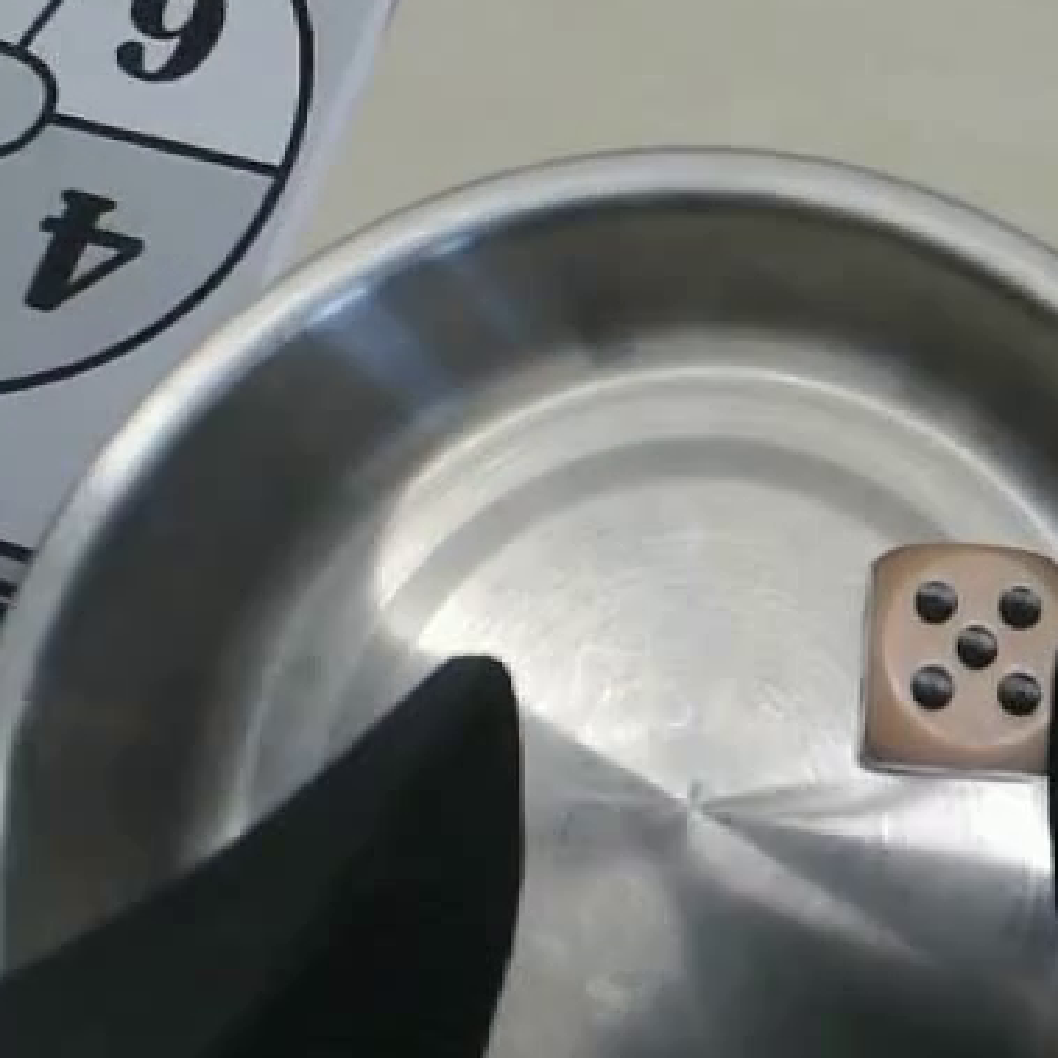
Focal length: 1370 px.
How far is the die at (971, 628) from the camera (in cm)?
18.2
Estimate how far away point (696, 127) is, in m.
0.244
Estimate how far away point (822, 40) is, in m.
0.246
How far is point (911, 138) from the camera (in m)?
0.239
